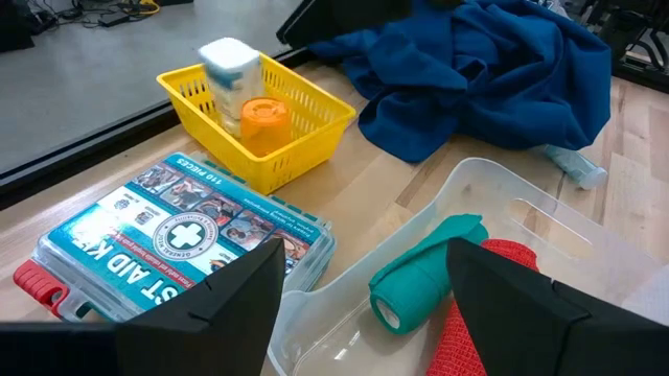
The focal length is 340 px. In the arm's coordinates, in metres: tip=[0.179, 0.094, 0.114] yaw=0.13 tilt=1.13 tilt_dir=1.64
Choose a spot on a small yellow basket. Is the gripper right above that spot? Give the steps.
Small yellow basket: at (321, 115)
Going straight down, the gripper lands at: (331, 373)
Error right in the picture ~ -0.015 m
Error up in the picture ~ 0.222 m
Picture right, in the arm's axes = (cos(yaw), sin(yaw)) = (cos(0.13), sin(0.13)) = (0.992, 0.130)
Picture up, in the arm's axes = (-sin(yaw), cos(yaw)) = (-0.130, 0.992)
Move = error right * picture right + error up * picture up = -0.015 * (0.992, 0.130) + 0.222 * (-0.130, 0.992) = (-0.044, 0.218) m
New position = tip + move = (0.179, 0.094) + (-0.044, 0.218) = (0.135, 0.312) m
Distance to move = sqrt((-0.044)**2 + 0.218**2) = 0.222 m
Lined up (within 0.02 m)? 0.222 >= 0.02, so no
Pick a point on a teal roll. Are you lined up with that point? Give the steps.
Teal roll: at (410, 285)
Going straight down, the gripper lands at: (331, 373)
Error right in the picture ~ 0.042 m
Error up in the picture ~ 0.039 m
Picture right, in the arm's axes = (cos(yaw), sin(yaw)) = (cos(0.13), sin(0.13)) = (0.992, 0.130)
Picture up, in the arm's axes = (-sin(yaw), cos(yaw)) = (-0.130, 0.992)
Move = error right * picture right + error up * picture up = 0.042 * (0.992, 0.130) + 0.039 * (-0.130, 0.992) = (0.037, 0.044) m
New position = tip + move = (0.179, 0.094) + (0.037, 0.044) = (0.216, 0.138) m
Distance to move = sqrt(0.037**2 + 0.044**2) = 0.057 m
Lined up (within 0.02 m)? 0.057 >= 0.02, so no
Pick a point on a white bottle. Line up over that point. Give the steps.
White bottle: at (231, 59)
Going straight down, the gripper lands at: (331, 373)
Error right in the picture ~ -0.095 m
Error up in the picture ~ 0.215 m
Picture right, in the arm's axes = (cos(yaw), sin(yaw)) = (cos(0.13), sin(0.13)) = (0.992, 0.130)
Picture up, in the arm's axes = (-sin(yaw), cos(yaw)) = (-0.130, 0.992)
Move = error right * picture right + error up * picture up = -0.095 * (0.992, 0.130) + 0.215 * (-0.130, 0.992) = (-0.122, 0.201) m
New position = tip + move = (0.179, 0.094) + (-0.122, 0.201) = (0.057, 0.295) m
Distance to move = sqrt((-0.122)**2 + 0.201**2) = 0.235 m
Lined up already (within 0.02 m)? 0.235 >= 0.02, so no
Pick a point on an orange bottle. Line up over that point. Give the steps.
Orange bottle: at (266, 116)
Going straight down, the gripper lands at: (331, 373)
Error right in the picture ~ -0.059 m
Error up in the picture ~ 0.159 m
Picture right, in the arm's axes = (cos(yaw), sin(yaw)) = (cos(0.13), sin(0.13)) = (0.992, 0.130)
Picture up, in the arm's axes = (-sin(yaw), cos(yaw)) = (-0.130, 0.992)
Move = error right * picture right + error up * picture up = -0.059 * (0.992, 0.130) + 0.159 * (-0.130, 0.992) = (-0.079, 0.150) m
New position = tip + move = (0.179, 0.094) + (-0.079, 0.150) = (0.100, 0.244) m
Distance to move = sqrt((-0.079)**2 + 0.150**2) = 0.170 m
Lined up already (within 0.02 m)? 0.170 >= 0.02, so no
